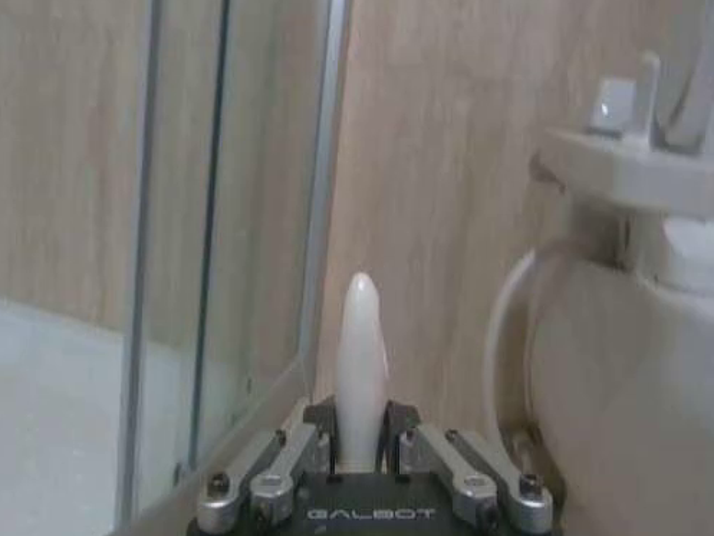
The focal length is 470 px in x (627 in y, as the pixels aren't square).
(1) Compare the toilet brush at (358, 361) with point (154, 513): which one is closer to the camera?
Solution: toilet brush at (358, 361)
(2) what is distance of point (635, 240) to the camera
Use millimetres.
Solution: 455
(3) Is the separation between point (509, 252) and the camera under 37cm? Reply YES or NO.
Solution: NO
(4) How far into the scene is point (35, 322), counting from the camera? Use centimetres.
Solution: 93.6
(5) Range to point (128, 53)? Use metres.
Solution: 0.884
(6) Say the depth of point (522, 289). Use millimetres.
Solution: 596
